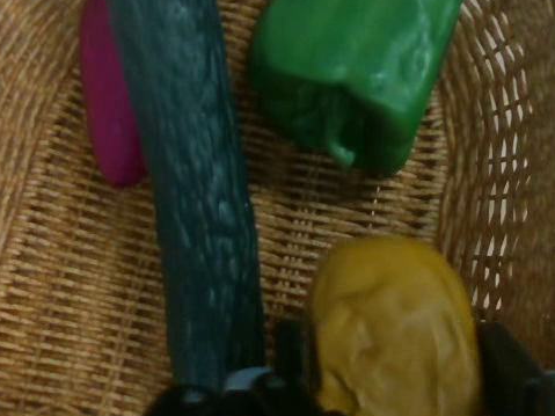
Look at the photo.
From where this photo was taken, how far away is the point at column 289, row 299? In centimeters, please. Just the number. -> 27.5
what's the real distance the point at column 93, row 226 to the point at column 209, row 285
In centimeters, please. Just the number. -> 9.5
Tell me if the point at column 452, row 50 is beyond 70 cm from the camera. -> no
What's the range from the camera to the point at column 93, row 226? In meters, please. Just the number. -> 0.298
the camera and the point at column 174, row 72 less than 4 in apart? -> no
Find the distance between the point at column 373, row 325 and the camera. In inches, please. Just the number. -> 6.3
